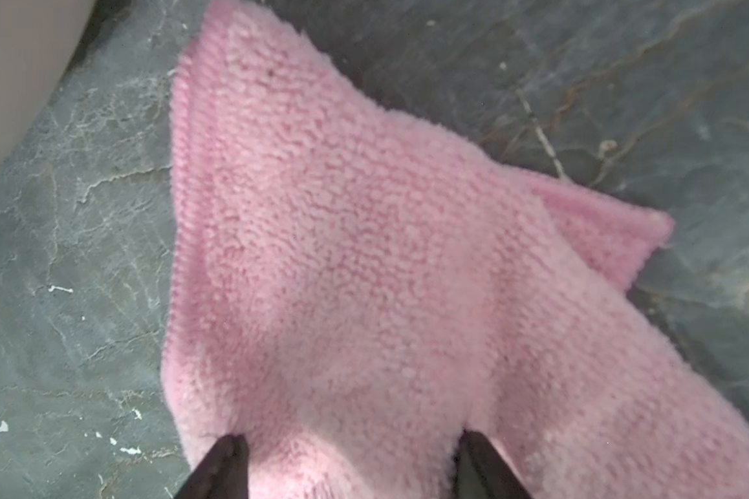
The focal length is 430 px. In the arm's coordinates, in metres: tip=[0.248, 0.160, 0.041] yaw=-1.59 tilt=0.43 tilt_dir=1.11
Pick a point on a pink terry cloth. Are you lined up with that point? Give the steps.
Pink terry cloth: pixel (400, 302)
Spot straight below the gripper: (354, 455)
Gap right in the image ≈ 0.007 m
Gap up in the image ≈ 0.033 m
Image right, in the arm's axes = (cos(yaw), sin(yaw)) = (cos(-1.59), sin(-1.59)) = (-0.019, -1.000)
Image up, in the arm's axes = (-sin(yaw), cos(yaw)) = (1.000, -0.019)
Move = gap right · image right + gap up · image up = 0.007 · (-0.019, -1.000) + 0.033 · (1.000, -0.019) = (0.033, -0.008) m
Goal = tip + move = (0.248, 0.160) + (0.033, -0.008) = (0.281, 0.152) m
Distance to move = √(0.033² + (-0.008)²) = 0.034 m
Lined up (within 0.02 m)? 0.034 ≥ 0.02, so no
